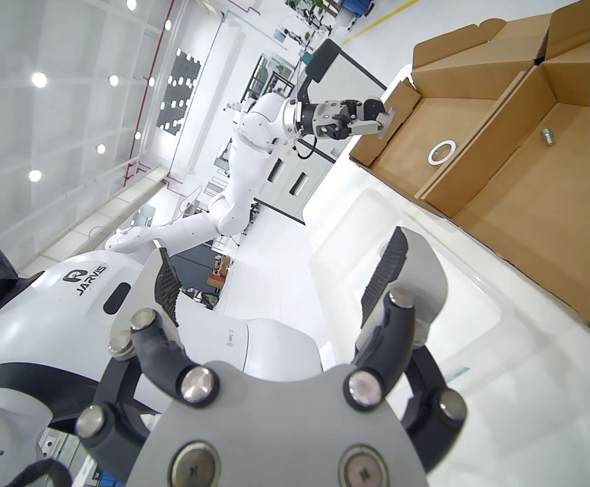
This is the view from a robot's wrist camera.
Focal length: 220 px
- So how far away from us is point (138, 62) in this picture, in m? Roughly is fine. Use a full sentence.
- As far as I can tell, point (138, 62) is 4.8 m from the camera.
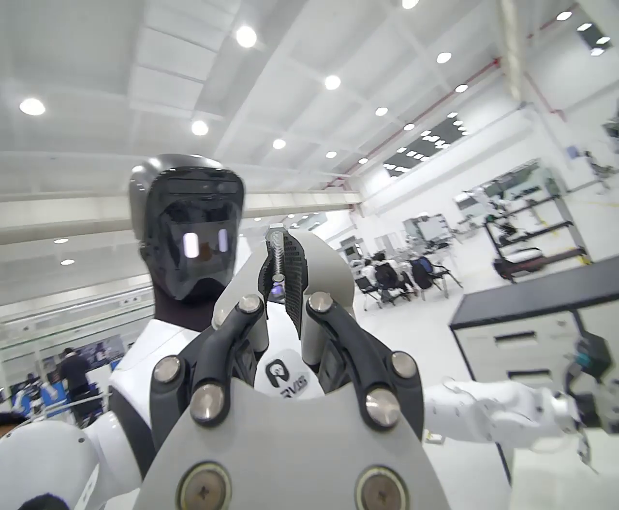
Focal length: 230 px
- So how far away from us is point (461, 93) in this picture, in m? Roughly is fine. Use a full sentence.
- As far as I can tell, point (461, 93) is 5.2 m from the camera.
